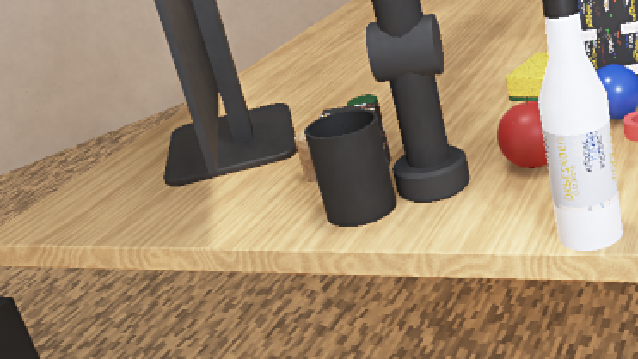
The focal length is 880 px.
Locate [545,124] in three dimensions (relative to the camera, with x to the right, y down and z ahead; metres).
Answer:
(0.195, -0.047, 0.740)

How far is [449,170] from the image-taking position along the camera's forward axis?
3.026 ft

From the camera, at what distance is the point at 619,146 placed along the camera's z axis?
3.109ft

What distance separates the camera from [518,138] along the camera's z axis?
91.7cm

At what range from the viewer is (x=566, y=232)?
30.45 inches

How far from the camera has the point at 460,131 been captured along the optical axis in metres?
1.102

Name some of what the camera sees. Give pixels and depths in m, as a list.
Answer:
- mug (351, 167): 0.901 m

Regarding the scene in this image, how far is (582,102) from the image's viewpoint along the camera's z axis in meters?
0.712

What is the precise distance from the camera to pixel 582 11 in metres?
1.017

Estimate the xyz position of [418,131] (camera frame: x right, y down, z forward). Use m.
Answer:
(0.104, -0.050, 0.919)

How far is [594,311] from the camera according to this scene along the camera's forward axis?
169.7 cm
